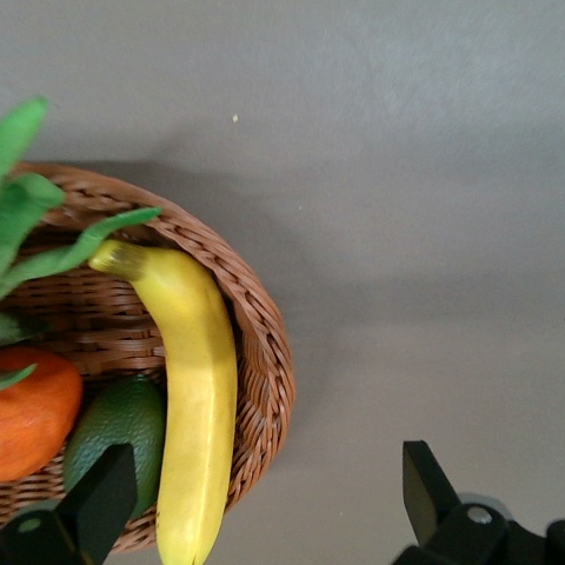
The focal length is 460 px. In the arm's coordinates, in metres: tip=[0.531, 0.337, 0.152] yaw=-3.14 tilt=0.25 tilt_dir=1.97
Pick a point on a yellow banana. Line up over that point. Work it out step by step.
Yellow banana: at (197, 389)
Going straight down, the gripper lands at: (260, 338)
Error right in the image ≈ -0.037 m
Error up in the image ≈ -0.029 m
Image right, in the arm's axes = (cos(yaw), sin(yaw)) = (cos(-3.14), sin(-3.14)) = (-1.000, -0.002)
Image up, in the arm's axes = (-sin(yaw), cos(yaw)) = (0.002, -1.000)
Move = error right · image right + error up · image up = -0.037 · (-1.000, -0.002) + (-0.029) · (0.002, -1.000) = (0.037, 0.029) m
Target = tip + move = (0.531, 0.337) + (0.037, 0.029) = (0.568, 0.366) m
Distance to move = √(0.037² + 0.029²) = 0.047 m
Lined up already (within 0.02 m)? 0.047 ≥ 0.02, so no
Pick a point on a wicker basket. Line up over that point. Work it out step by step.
Wicker basket: at (267, 353)
Going straight down, the gripper lands at: (260, 338)
Error right in the image ≈ 0.003 m
Error up in the image ≈ -0.009 m
Image right, in the arm's axes = (cos(yaw), sin(yaw)) = (cos(-3.14), sin(-3.14)) = (-1.000, -0.002)
Image up, in the arm's axes = (-sin(yaw), cos(yaw)) = (0.002, -1.000)
Move = error right · image right + error up · image up = 0.003 · (-1.000, -0.002) + (-0.009) · (0.002, -1.000) = (-0.003, 0.009) m
Target = tip + move = (0.531, 0.337) + (-0.003, 0.009) = (0.528, 0.346) m
Distance to move = √((-0.003)² + 0.009²) = 0.009 m
Lined up already (within 0.02 m)? 0.009 < 0.02, so yes
